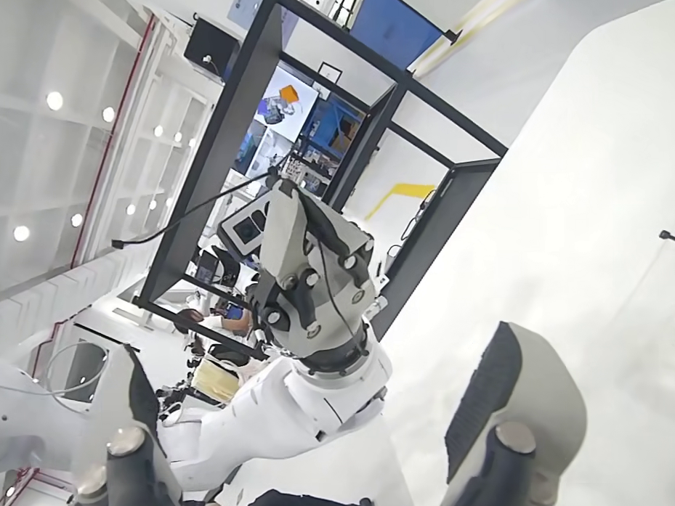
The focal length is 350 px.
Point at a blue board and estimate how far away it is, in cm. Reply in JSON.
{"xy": [386, 25], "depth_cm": 333.8}
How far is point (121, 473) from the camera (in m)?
0.072
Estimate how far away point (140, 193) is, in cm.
488.1
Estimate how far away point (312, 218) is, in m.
0.169
